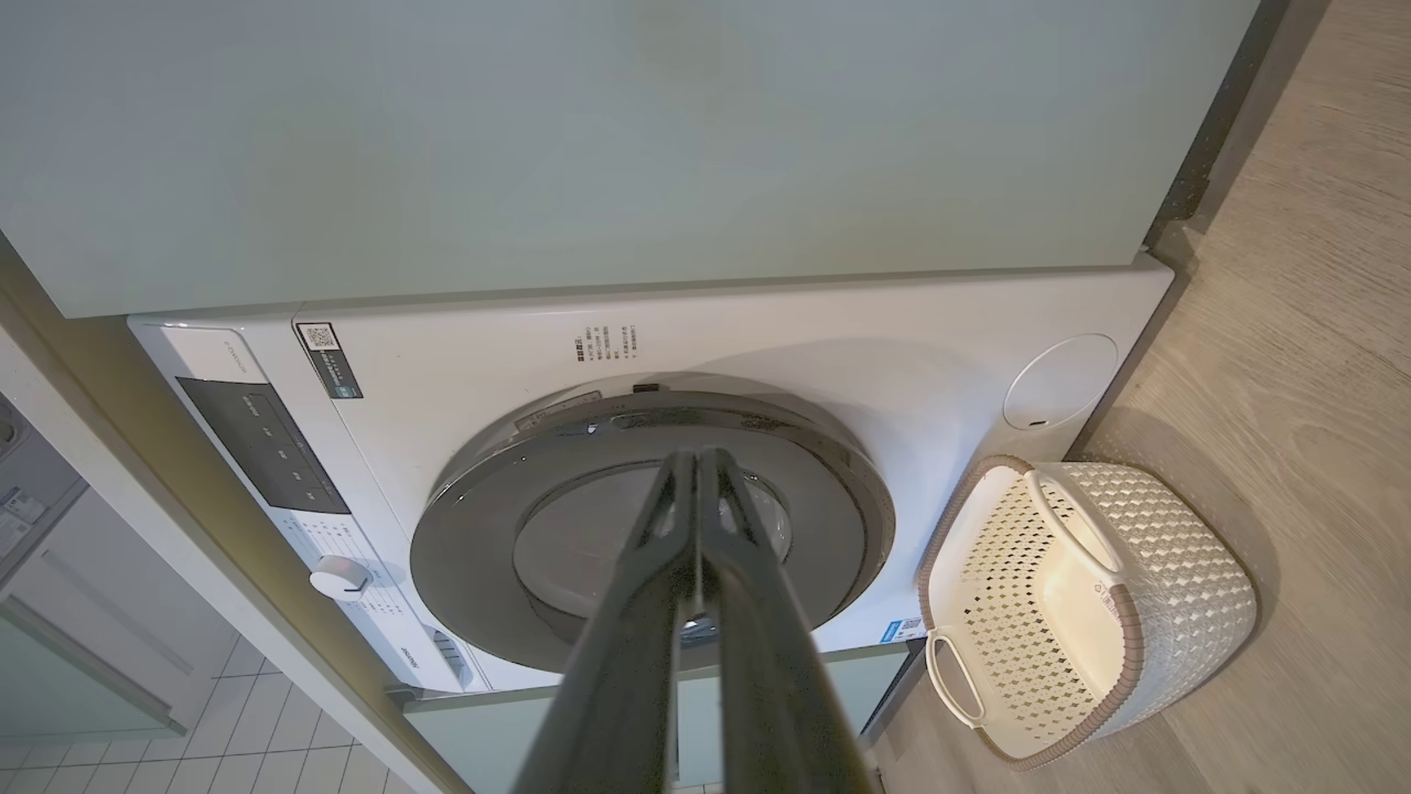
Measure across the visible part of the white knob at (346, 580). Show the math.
True span ~ 5.0 cm
Endpoints: (315, 566), (365, 590)
Span in pixels = sqrt((365 - 315)**2 + (590 - 566)**2) = 55 px
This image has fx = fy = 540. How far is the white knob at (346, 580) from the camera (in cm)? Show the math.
Distance from the camera = focal length * true span / span in pixels = 540 * 5.0 / 55 = 49.1 cm
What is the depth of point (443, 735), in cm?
75.1
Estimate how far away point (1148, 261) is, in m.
0.42
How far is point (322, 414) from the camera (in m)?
0.39
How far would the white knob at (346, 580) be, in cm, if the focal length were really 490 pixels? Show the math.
Distance from the camera = focal length * true span / span in pixels = 490 * 5.0 / 55 = 44.5 cm
